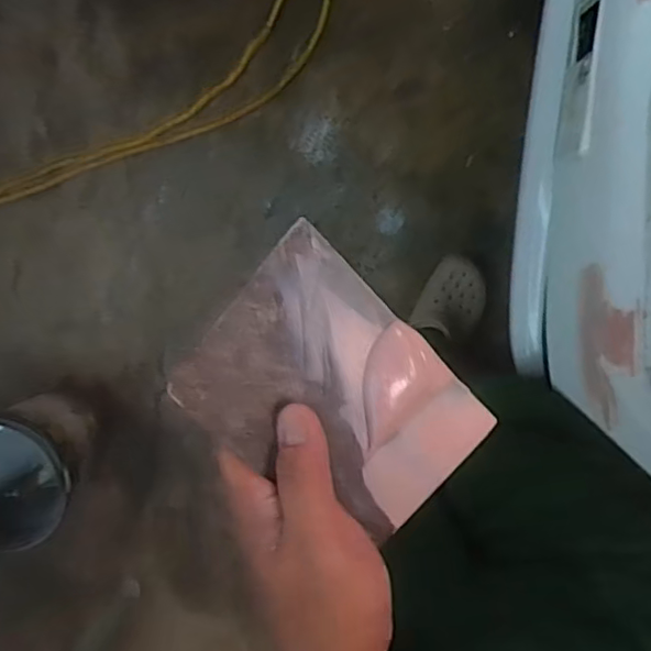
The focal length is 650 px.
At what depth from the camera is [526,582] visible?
1.568 feet

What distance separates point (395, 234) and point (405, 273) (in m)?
0.074

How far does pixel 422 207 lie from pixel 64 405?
2.525 feet

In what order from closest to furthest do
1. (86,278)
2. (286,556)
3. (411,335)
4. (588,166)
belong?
(286,556) < (411,335) < (588,166) < (86,278)

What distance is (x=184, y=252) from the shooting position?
49.37 inches

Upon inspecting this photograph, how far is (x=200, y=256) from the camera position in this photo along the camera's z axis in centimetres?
124.9

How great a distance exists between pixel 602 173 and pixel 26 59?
1069 millimetres

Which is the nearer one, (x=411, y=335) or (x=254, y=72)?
(x=411, y=335)

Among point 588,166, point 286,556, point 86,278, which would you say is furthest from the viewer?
point 86,278

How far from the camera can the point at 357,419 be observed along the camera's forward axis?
11.95 inches

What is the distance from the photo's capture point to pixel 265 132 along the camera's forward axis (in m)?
1.228

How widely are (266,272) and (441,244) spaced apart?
0.955 meters

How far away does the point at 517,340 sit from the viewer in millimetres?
931

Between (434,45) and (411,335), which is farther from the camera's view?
(434,45)

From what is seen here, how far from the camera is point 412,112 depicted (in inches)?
47.00

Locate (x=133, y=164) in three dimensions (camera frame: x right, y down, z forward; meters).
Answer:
(-0.369, -0.310, 1.247)

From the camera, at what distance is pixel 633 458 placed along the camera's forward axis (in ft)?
1.852

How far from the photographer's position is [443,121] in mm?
1185

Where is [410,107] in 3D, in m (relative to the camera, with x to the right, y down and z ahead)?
(0.157, -0.402, 1.194)

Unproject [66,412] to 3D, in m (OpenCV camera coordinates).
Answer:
(-0.488, 0.165, 1.222)

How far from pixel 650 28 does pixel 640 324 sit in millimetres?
258

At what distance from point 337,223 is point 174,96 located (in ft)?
1.321

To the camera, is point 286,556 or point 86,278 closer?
point 286,556
